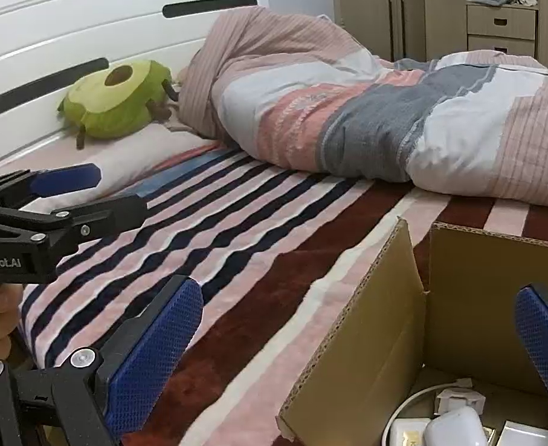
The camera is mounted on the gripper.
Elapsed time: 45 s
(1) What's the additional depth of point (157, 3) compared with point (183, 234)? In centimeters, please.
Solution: The gap is 56.7 cm.
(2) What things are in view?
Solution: Bed, quilt, avocado plush, pillow, cardboard box, white items, cabinets, gripper
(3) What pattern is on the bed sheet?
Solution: It has diagonal stripes in pink, dark navy, brown and cream.
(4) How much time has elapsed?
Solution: 45 seconds
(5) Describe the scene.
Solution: A bed with a striped sheet has a bunched-up quilt and a green avocado plush on it. In front is an open cardboard box with a white cable and small white items inside. Parts of a black gripper with blue pads show at the edges, and cabinets stand in the background.
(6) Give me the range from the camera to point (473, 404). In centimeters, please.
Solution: Its depth is about 23.9 cm.
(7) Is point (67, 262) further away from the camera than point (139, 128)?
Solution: No.
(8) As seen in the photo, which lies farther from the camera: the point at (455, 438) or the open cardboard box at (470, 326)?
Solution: The open cardboard box sits farther back.
